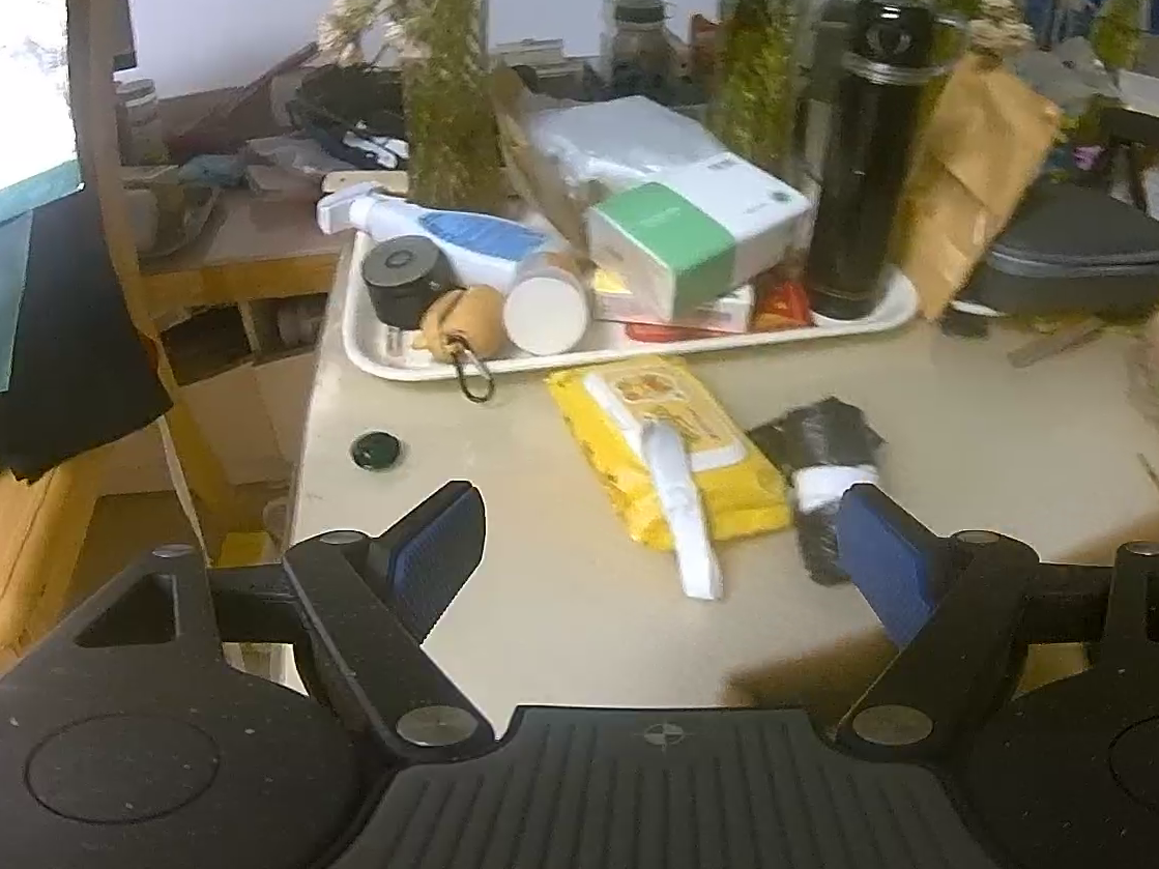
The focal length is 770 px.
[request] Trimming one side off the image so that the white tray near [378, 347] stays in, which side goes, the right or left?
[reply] Right
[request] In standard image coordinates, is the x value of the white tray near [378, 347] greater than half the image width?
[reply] No
